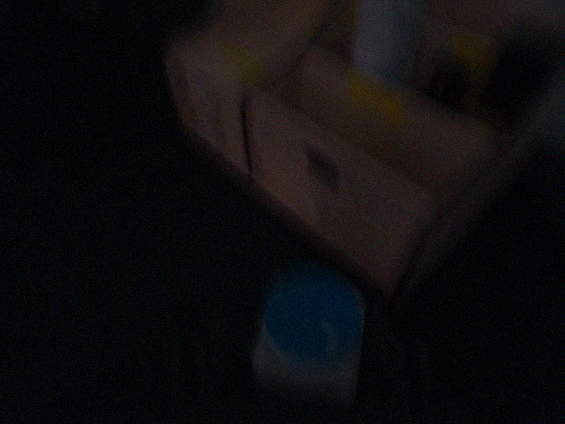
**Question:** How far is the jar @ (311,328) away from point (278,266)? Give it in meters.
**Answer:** About 0.102 metres apart.

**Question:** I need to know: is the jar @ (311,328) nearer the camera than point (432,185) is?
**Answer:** yes

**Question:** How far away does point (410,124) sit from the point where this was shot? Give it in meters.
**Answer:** Approximately 0.234 metres.

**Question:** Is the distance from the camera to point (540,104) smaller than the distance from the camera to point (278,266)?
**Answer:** yes

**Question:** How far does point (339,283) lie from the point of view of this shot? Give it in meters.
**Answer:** I'd say 0.186 metres.

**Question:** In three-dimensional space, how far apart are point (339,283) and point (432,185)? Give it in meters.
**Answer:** I get 0.115 metres.

